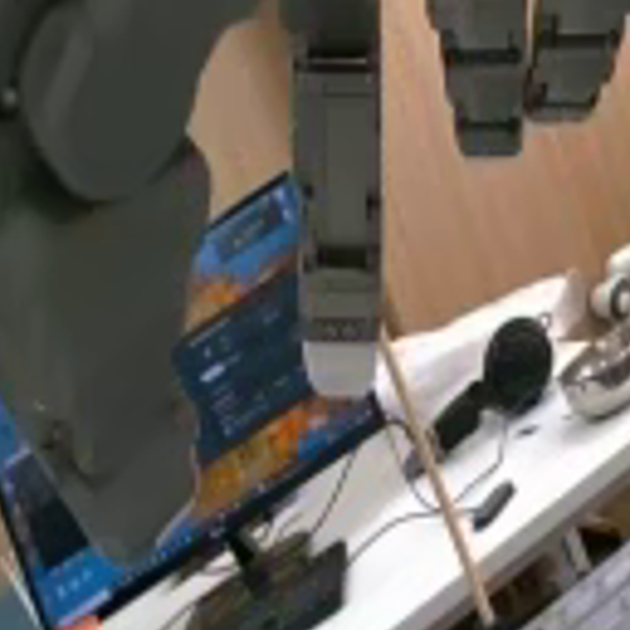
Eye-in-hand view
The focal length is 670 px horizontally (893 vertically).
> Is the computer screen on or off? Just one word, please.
On
> In this image, is the spot at <241, 61> over 100 centimetres away from the camera? Answer in JSON.
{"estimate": true}
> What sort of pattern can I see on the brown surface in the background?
It has a streaky wood-grain pattern.
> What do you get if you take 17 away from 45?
Taking 17 away from 45 leaves 28.
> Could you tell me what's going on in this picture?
Dark grey robotic gripper parts hang in front of a lit monitor on a white desk, with a rounded black object, cables and a shiny metal object nearby.
> What's the camera's distance to the lit monitor near <246, 378> (cm)? Answer in JSON.
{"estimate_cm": 100}
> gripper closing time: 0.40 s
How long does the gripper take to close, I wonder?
The gripper takes 0.40 s to close.
> depth of the spot at <495, 280>
[cm] Answer in JSON.
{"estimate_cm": 257}
